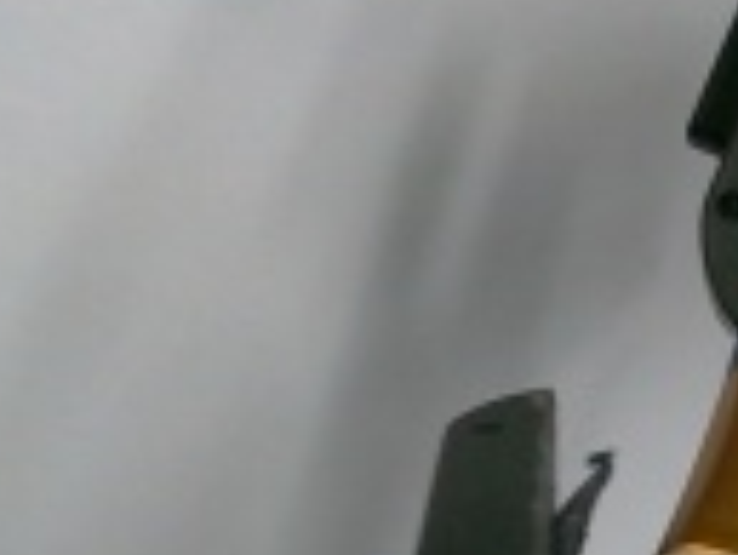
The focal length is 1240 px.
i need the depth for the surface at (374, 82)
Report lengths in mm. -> ~291mm.
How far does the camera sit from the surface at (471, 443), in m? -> ~0.101m.
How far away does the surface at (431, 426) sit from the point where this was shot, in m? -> ~0.235m.
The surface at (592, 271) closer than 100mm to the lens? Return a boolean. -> False
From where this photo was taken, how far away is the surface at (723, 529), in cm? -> ~8.9cm.
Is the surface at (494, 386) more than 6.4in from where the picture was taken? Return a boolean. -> True
